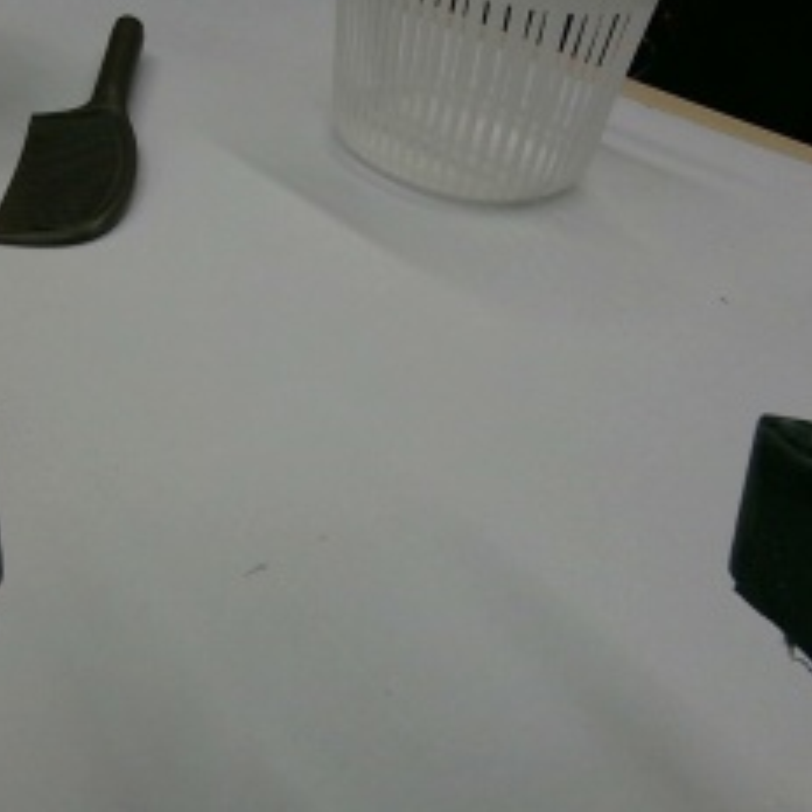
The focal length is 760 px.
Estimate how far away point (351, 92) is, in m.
0.344
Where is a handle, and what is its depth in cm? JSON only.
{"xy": [124, 50], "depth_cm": 40.3}
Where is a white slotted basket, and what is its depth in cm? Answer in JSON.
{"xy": [484, 54], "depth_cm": 29.0}
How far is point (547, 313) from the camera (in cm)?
27.4
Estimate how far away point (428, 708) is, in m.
0.160
